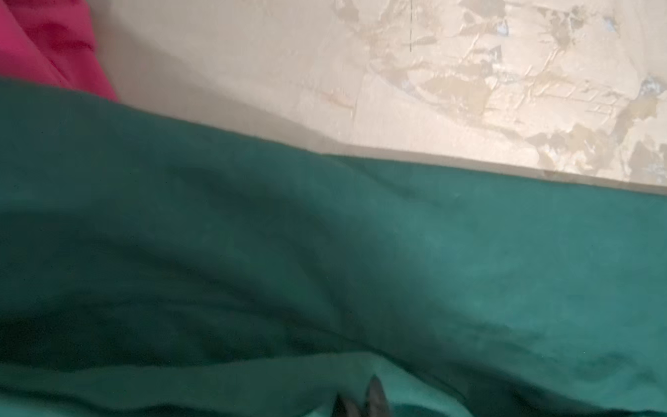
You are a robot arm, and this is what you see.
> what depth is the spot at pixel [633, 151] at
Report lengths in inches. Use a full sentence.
From the lens, the spot at pixel [633, 151] is about 7.9 in away.
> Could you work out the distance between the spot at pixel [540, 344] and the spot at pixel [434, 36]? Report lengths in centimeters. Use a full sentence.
The direct distance between the spot at pixel [540, 344] and the spot at pixel [434, 36] works out to 17.5 cm.
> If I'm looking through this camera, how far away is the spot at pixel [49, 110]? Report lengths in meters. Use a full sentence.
From the viewpoint of this photo, the spot at pixel [49, 110] is 0.127 m away.
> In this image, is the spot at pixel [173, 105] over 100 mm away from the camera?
yes
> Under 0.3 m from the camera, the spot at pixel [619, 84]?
yes
